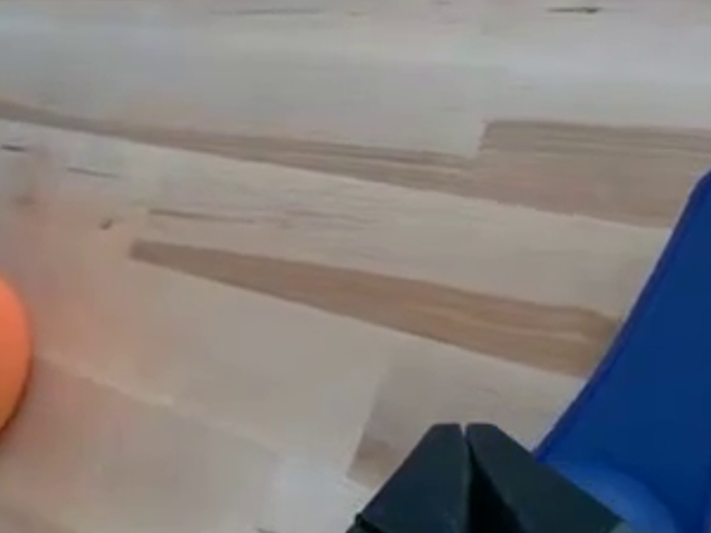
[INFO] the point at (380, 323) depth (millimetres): 226
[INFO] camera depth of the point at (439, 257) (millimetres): 226
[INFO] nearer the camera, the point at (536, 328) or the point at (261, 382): point at (536, 328)
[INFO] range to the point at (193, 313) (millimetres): 257
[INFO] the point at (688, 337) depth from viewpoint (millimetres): 181
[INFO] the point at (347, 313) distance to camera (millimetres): 232
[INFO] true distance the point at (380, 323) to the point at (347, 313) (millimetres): 12
